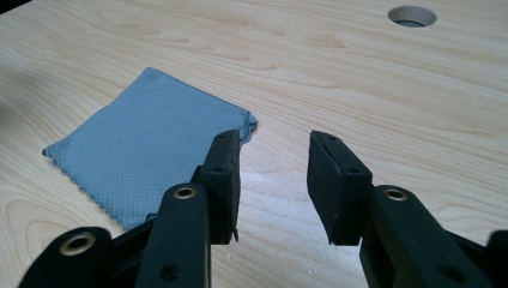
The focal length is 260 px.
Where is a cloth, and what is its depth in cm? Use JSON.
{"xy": [149, 149], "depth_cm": 20.5}
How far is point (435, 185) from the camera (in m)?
0.166
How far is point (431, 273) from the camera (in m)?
0.048
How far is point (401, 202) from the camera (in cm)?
6.9
